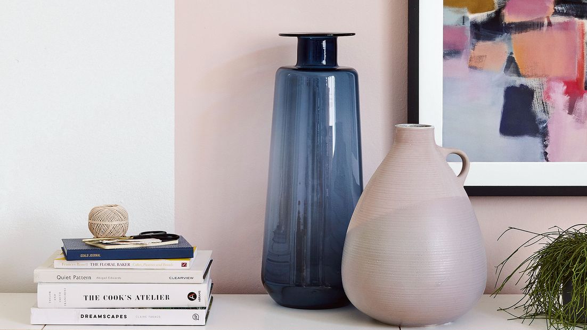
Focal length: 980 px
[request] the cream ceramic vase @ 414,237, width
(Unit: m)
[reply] 0.21 m
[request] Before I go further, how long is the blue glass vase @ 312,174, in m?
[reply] 0.45 m
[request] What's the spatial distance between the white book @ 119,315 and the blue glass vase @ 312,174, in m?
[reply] 0.38 m
